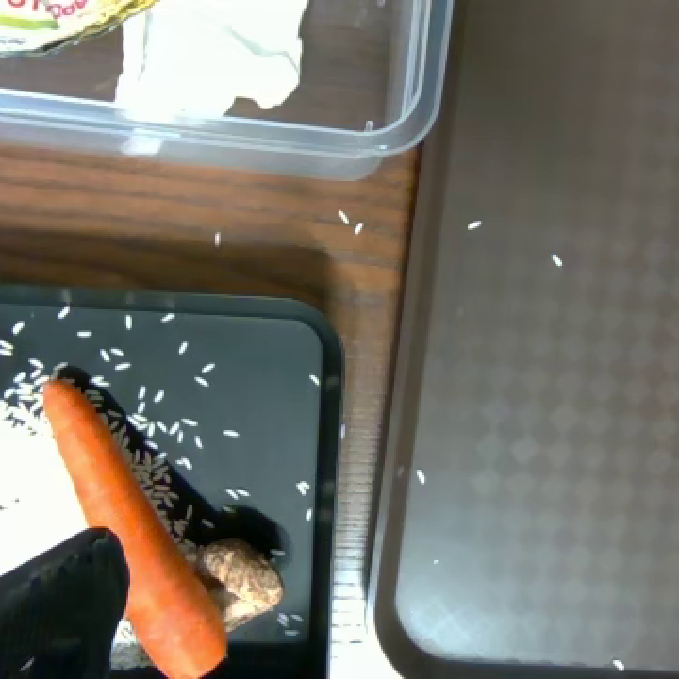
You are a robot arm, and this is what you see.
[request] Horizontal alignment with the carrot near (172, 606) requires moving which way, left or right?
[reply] Left
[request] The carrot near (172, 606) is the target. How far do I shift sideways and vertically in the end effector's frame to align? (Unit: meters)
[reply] Left: 0.097 m; down: 0.130 m
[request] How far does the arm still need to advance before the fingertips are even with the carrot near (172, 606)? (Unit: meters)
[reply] Approx. 0.100 m
